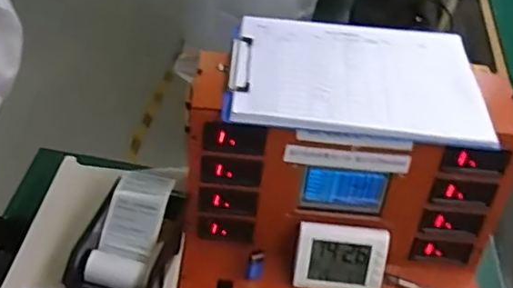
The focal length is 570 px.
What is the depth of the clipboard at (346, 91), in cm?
73.3
